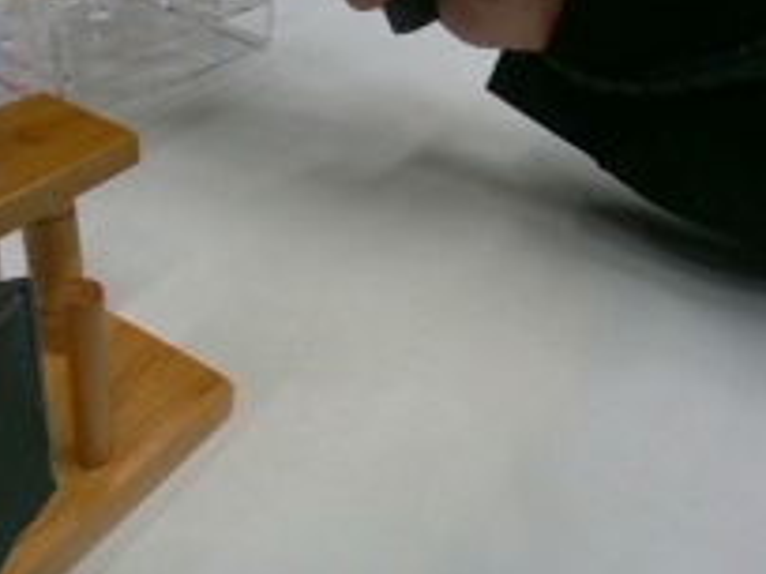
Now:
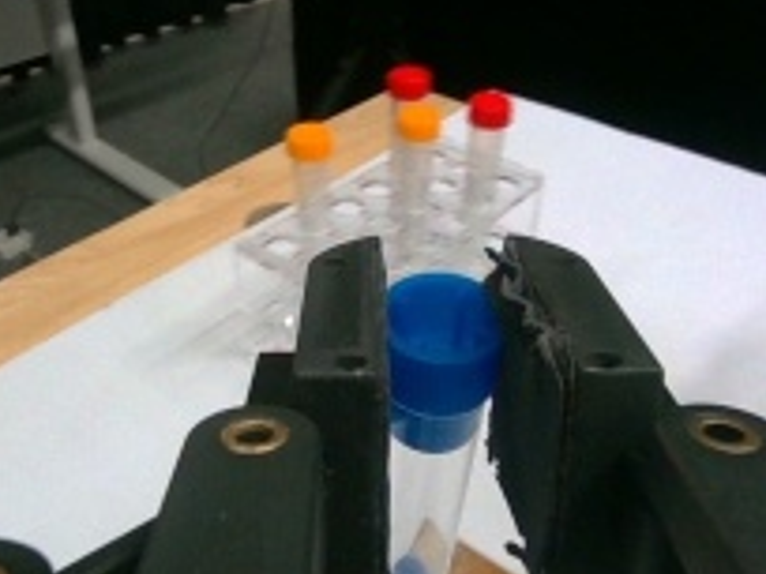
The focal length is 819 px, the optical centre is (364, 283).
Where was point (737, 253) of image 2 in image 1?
hidden
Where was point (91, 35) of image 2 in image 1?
out of view
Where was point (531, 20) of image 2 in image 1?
out of view
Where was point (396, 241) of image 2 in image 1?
out of view
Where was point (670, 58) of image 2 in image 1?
out of view
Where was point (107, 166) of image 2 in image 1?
out of view
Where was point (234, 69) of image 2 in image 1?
out of view
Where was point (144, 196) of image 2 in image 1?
out of view
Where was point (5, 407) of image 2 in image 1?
out of view
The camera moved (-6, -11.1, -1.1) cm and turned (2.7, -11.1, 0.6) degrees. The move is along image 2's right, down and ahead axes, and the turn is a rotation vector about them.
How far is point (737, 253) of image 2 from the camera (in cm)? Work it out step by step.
Match in image 1: hidden, so can't triangulate
Depth ≈ 51.0 cm
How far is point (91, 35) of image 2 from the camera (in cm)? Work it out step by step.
Match in image 1: out of view, so can't triangulate
Depth ≈ 237.1 cm
